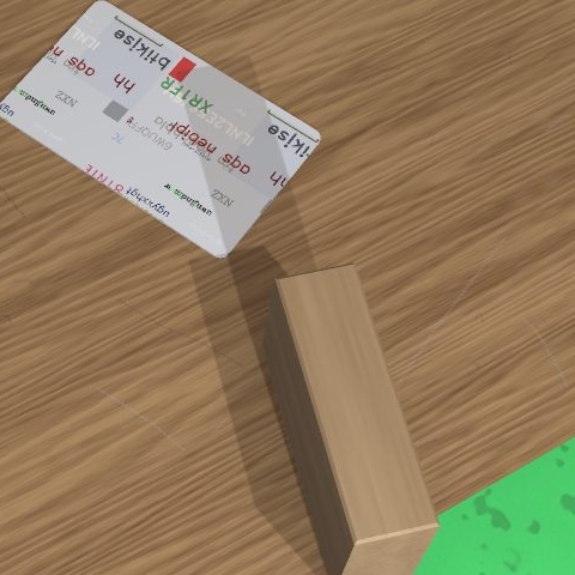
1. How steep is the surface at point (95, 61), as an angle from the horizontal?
around 0°
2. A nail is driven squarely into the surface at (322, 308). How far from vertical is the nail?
around 0°
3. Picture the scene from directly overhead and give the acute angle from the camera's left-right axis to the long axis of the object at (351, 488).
around 75°
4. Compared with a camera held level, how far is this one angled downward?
around 63°
